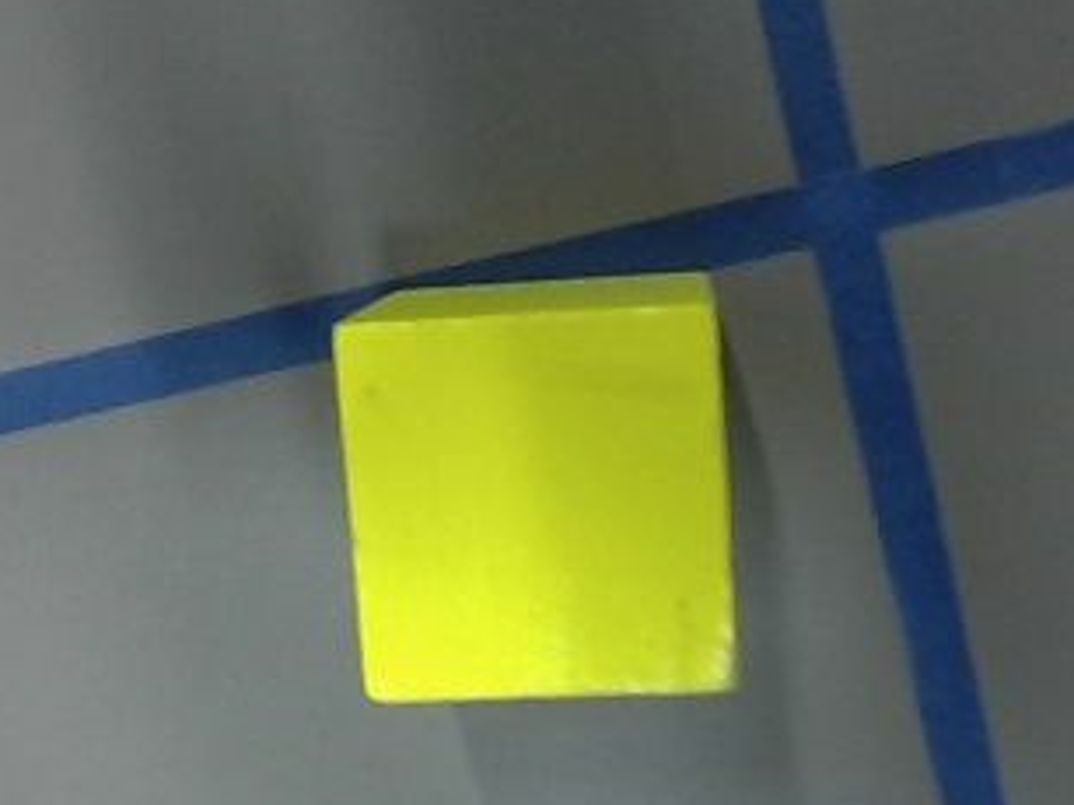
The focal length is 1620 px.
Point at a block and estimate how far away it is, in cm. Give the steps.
Position in the image: (533, 425)
Opposite edges: (351, 503), (725, 481)
Apparent span = sqrt((725 - 351)^2 + (503 - 481)^2) = 375 px
True span ≈ 4.9 cm
Depth = focal length * true span / apparent span = 1620 * 4.9 / 375 = 21.2 cm
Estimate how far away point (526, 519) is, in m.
0.21
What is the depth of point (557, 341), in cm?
20.7
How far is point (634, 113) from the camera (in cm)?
25.0
